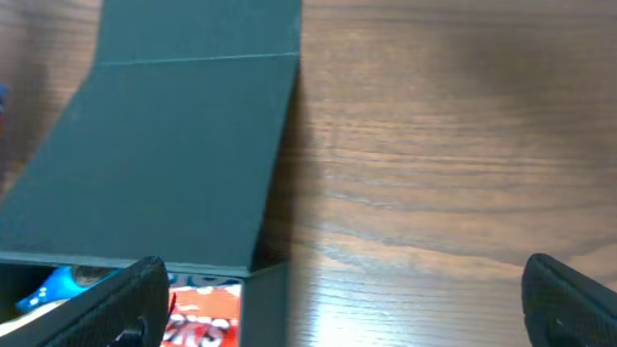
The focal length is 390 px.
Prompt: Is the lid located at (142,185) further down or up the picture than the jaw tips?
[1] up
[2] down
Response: [1]

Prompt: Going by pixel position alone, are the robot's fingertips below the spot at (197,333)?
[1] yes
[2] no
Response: [2]

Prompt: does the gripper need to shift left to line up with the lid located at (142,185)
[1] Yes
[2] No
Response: [1]

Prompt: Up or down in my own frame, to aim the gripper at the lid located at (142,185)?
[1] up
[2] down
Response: [2]

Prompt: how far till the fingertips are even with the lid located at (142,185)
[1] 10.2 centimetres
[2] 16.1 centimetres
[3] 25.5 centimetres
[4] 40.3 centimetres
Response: [2]

